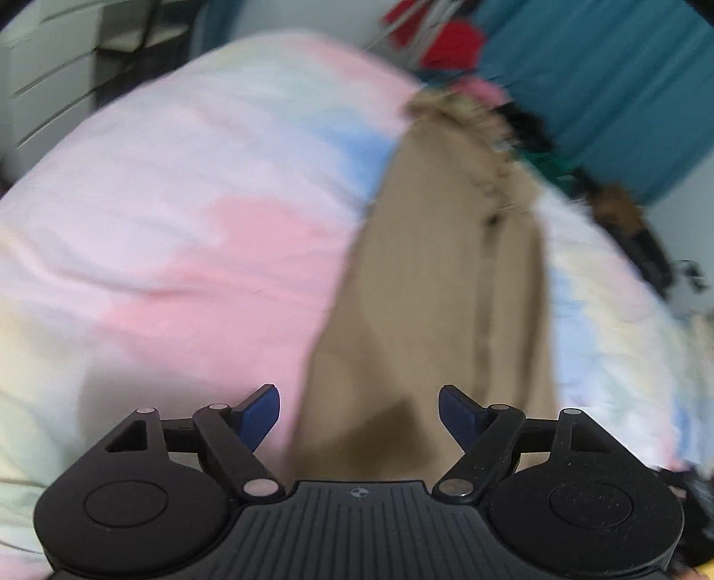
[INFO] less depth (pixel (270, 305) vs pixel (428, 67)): Pixel (270, 305)
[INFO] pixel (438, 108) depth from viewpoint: 445 millimeters
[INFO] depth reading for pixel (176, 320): 179 millimeters
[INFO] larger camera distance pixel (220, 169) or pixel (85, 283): Pixel (220, 169)
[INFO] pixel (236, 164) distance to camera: 269 millimeters
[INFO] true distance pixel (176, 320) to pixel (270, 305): 65 millimeters
